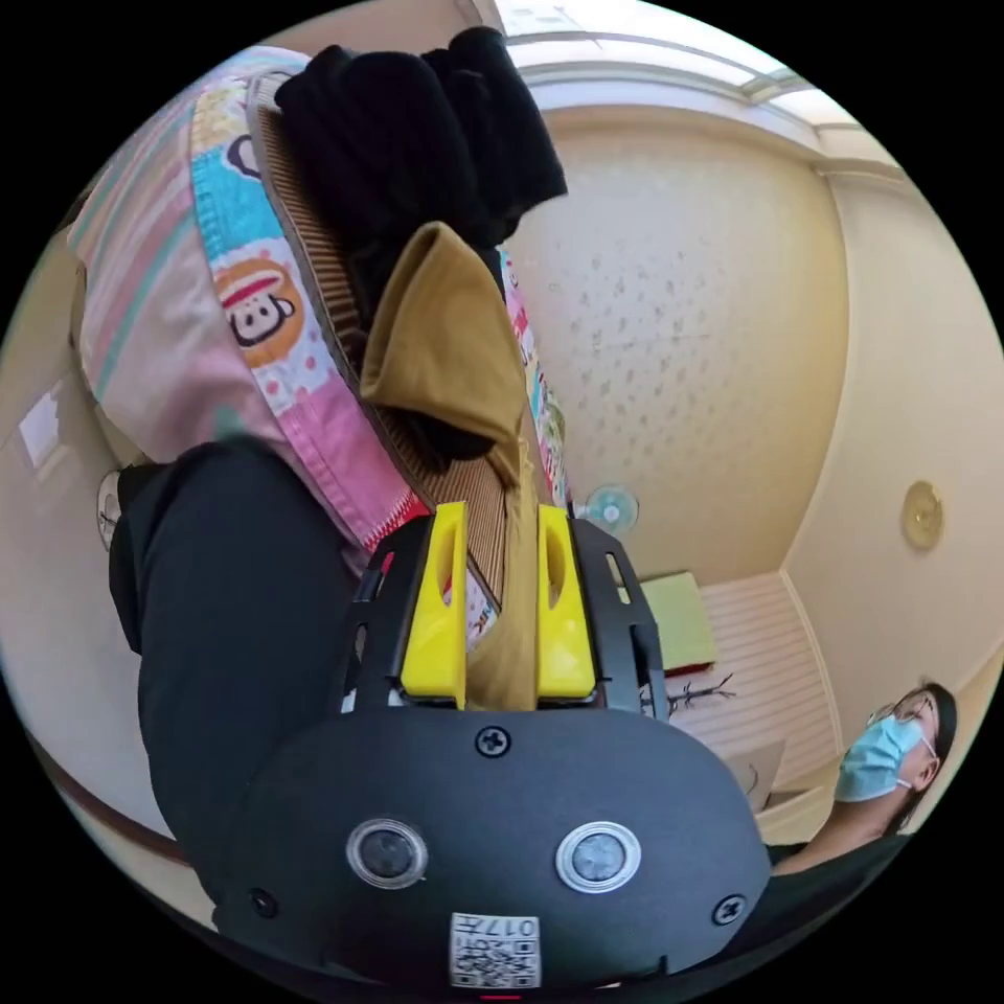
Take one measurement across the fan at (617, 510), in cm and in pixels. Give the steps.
Real size ≈ 40.8 cm
Endpoints: (588, 496), (636, 519)
Size in the image = √((636 − 588)² + (519 − 496)²) = 53 px
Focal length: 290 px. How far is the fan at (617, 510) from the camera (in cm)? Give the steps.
Distance = focal length × real size ÷ size in the image = 290 × 40.8 ÷ 53 = 223.2 cm
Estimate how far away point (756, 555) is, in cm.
255.0
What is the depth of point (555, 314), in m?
1.641
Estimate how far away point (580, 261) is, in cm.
140.8
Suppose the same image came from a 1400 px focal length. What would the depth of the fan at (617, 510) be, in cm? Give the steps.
Distance = focal length × real size ÷ size in the image = 1400 × 40.8 ÷ 53 = 1077.7 cm
